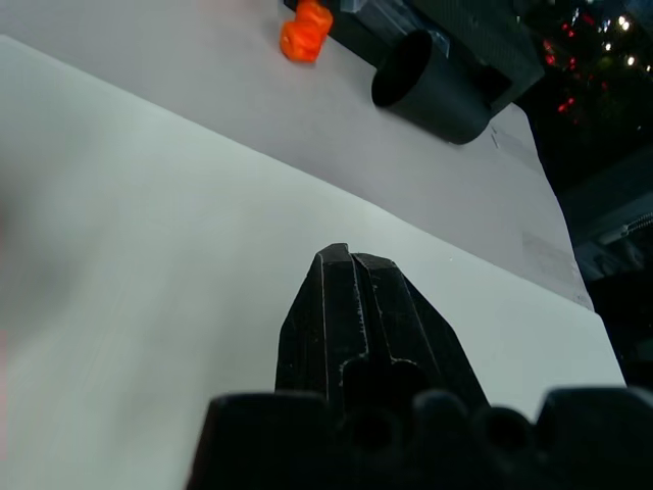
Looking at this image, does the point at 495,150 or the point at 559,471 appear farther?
the point at 495,150

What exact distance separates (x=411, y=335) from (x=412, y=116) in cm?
33.0

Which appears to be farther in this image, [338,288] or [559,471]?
[338,288]

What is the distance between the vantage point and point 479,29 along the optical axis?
0.381 meters

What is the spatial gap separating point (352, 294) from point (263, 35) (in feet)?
1.016

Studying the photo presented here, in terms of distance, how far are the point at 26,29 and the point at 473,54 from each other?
0.364 m

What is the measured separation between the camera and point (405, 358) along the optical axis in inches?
2.43

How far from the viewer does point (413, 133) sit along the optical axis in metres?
0.384

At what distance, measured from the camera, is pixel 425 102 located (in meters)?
0.348

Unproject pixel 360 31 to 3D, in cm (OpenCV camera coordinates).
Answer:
(3.6, -19.6, 37.1)

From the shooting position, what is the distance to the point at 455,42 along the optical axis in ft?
1.266

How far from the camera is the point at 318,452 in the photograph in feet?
0.160

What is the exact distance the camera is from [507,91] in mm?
412

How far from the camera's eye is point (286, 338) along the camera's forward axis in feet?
0.236

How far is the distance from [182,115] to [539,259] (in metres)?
0.342

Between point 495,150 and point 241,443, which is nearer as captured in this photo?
point 241,443

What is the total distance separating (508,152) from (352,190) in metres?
0.310

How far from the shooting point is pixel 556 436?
0.157ft

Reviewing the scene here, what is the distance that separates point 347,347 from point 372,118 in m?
0.319

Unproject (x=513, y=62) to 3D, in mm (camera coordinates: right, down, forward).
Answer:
(192, -181, 402)

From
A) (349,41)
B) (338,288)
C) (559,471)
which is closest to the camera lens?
(559,471)

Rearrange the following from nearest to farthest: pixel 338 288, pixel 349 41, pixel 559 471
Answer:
pixel 559 471
pixel 338 288
pixel 349 41

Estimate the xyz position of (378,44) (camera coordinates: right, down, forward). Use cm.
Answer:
(5.3, -18.9, 38.2)
